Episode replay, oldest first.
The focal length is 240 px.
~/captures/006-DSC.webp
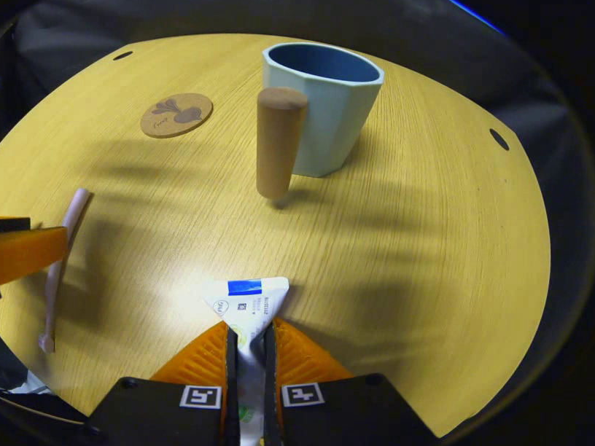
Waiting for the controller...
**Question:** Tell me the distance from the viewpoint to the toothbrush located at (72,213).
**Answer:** 133 mm

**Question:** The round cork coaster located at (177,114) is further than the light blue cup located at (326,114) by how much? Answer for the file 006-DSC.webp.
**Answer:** 76 mm

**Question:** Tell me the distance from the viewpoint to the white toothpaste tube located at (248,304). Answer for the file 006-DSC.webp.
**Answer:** 119 mm

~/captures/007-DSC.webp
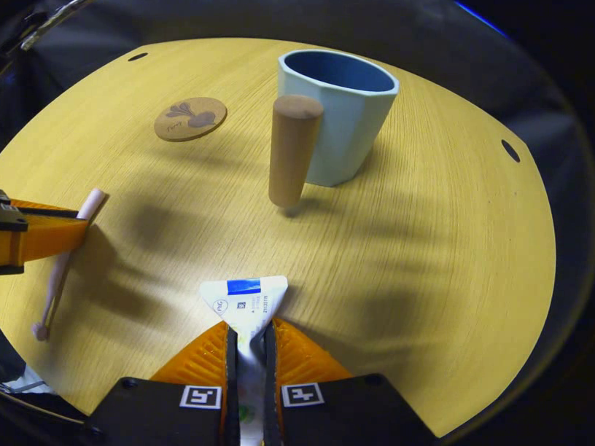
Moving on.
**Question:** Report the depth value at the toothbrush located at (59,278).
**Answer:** 116 mm

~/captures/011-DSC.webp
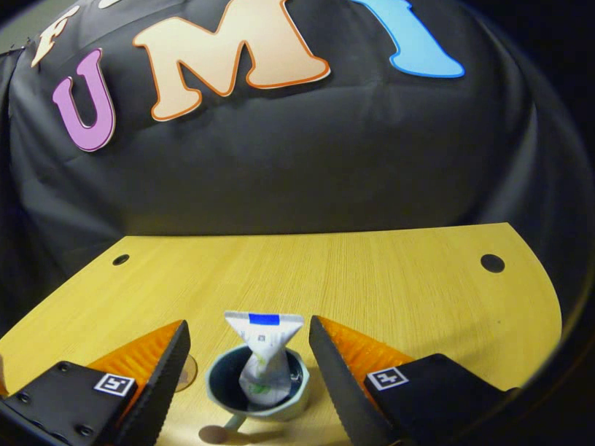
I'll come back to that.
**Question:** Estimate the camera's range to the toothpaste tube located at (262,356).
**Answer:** 116 mm

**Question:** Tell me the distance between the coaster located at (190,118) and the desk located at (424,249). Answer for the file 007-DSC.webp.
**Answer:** 264 mm

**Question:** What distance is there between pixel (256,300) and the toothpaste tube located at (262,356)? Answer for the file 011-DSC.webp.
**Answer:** 225 mm

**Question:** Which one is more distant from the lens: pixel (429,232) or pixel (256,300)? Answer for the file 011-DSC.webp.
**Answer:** pixel (429,232)

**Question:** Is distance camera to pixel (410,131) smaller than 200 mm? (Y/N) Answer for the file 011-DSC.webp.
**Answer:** N

